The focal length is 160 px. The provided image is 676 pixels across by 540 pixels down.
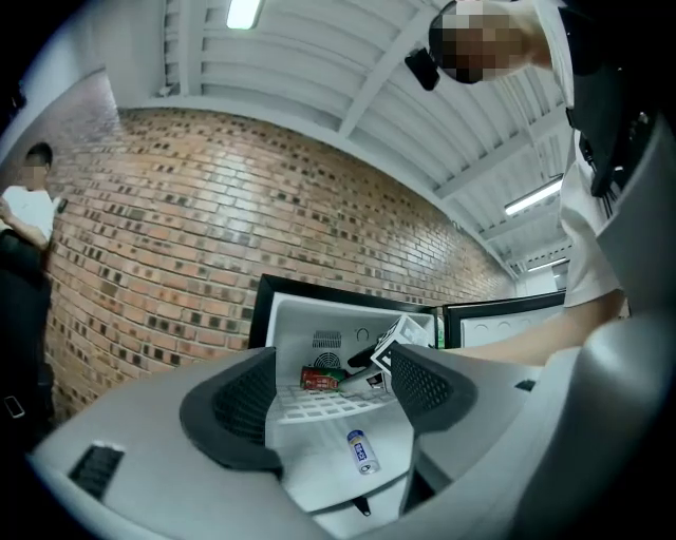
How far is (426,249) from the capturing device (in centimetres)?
128.8

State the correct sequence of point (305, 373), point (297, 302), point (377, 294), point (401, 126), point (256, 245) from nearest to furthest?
1. point (297, 302)
2. point (305, 373)
3. point (256, 245)
4. point (377, 294)
5. point (401, 126)

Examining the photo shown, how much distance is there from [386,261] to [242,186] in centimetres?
95.7

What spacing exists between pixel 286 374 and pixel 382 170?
1680 mm

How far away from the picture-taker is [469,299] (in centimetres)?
147.1

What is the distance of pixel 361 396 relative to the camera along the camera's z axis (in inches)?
12.34

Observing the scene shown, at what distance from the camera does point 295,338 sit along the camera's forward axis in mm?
398

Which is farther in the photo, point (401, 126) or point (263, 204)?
point (401, 126)

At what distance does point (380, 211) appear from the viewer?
1.15 m

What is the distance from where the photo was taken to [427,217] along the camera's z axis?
4.849 feet

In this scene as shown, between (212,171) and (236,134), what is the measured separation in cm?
39.2

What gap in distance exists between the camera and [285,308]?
9.52 inches

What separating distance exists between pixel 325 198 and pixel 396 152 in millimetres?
1343

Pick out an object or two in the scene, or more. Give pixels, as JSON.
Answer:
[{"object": "fridge floor", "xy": [320, 464]}, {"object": "small bottle", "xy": [361, 450]}]

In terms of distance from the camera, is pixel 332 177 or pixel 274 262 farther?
pixel 332 177

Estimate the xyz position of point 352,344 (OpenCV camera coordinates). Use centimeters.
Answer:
(5.4, 24.2, 46.8)

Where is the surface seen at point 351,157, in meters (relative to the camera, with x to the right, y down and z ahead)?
(0.140, -0.940, 1.210)

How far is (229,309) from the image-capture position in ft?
1.87
